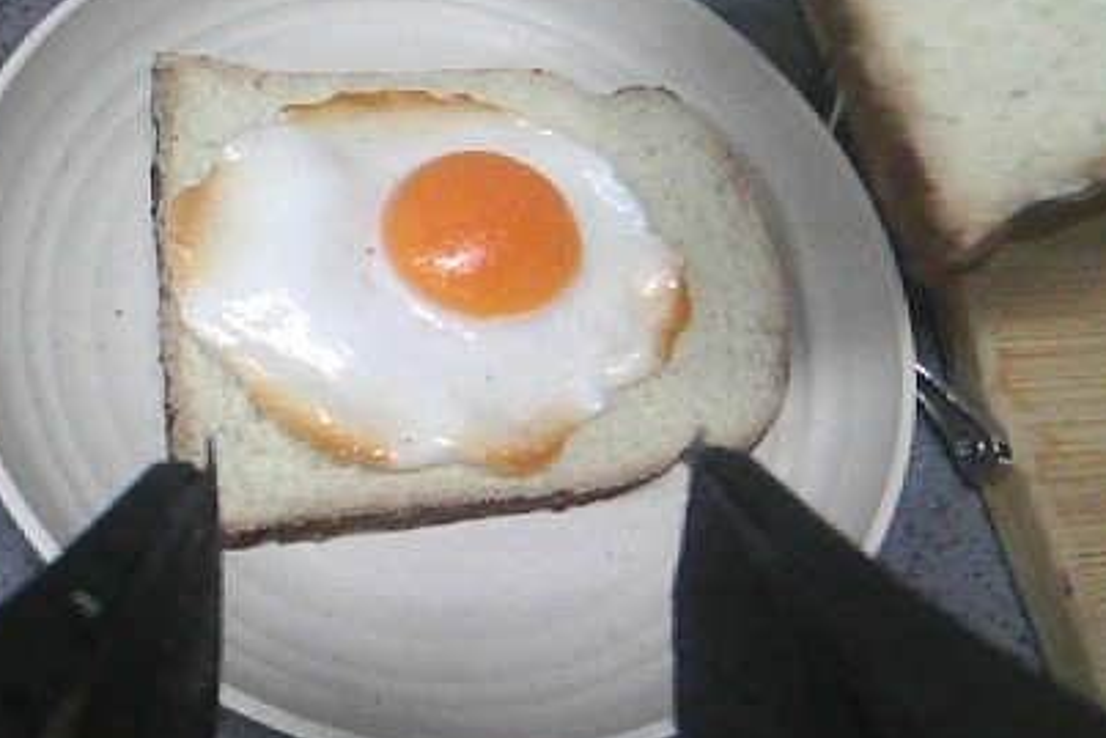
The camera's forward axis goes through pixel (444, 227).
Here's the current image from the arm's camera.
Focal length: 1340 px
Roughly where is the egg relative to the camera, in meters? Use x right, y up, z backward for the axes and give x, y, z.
-0.005, -0.009, -0.270
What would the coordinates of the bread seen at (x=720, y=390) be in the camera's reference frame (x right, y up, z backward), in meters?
0.057, -0.034, -0.280
